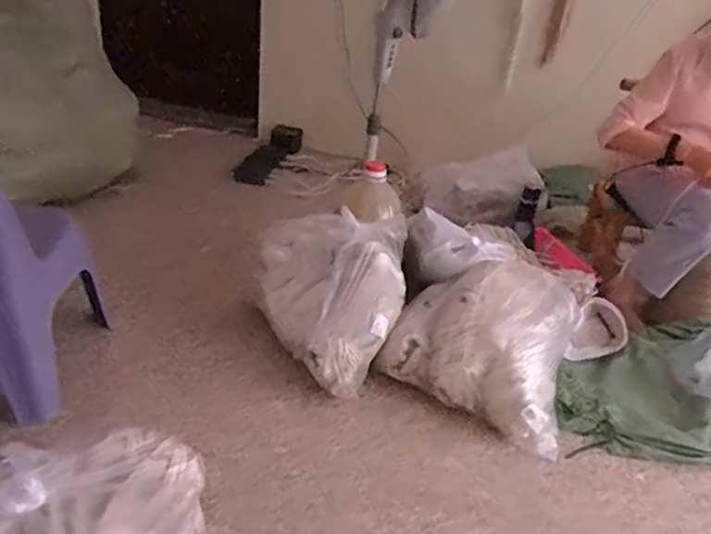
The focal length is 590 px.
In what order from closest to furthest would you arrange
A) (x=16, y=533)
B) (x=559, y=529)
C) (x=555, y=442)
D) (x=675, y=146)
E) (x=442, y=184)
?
(x=16, y=533) → (x=559, y=529) → (x=555, y=442) → (x=675, y=146) → (x=442, y=184)

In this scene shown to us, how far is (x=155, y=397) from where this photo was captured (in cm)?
132.5

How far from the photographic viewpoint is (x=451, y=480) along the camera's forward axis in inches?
47.39

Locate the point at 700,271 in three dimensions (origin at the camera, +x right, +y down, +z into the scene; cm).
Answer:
(91.1, 1.1, 156.3)

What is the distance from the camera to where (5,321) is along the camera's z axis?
1.279 metres

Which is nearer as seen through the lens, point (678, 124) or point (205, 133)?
point (678, 124)

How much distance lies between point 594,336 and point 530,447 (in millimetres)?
467

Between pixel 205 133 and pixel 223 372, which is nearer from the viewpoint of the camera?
pixel 223 372

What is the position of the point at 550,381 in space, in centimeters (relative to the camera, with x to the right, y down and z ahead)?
(45.8, 26.9, 139.2)

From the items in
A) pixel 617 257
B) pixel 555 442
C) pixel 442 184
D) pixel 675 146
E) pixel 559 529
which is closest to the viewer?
pixel 559 529

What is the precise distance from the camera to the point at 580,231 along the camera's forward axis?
204.7cm

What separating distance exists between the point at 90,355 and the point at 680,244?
1.549 m

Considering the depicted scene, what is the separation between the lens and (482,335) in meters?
1.325

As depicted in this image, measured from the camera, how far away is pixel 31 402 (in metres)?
1.336

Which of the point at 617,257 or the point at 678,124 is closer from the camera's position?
the point at 678,124

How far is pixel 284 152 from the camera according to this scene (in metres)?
2.266

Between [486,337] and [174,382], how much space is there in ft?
2.352

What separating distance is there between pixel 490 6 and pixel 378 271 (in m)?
1.200

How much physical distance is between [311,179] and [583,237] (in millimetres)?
998

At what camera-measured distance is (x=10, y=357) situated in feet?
4.299

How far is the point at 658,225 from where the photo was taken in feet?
5.290

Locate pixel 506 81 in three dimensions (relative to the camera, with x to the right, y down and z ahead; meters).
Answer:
(0.572, -0.702, 2.238)

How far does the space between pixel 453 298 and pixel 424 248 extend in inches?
6.48
